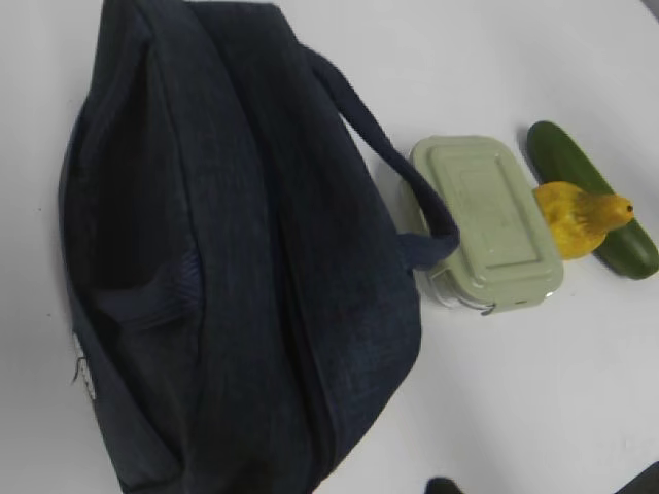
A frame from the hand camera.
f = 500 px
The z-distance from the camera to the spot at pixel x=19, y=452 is 29.8 centimetres.
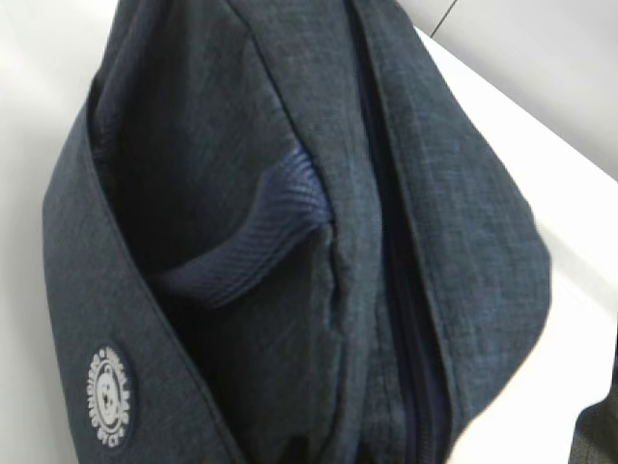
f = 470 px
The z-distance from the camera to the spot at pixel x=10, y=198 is 23.0 centimetres.
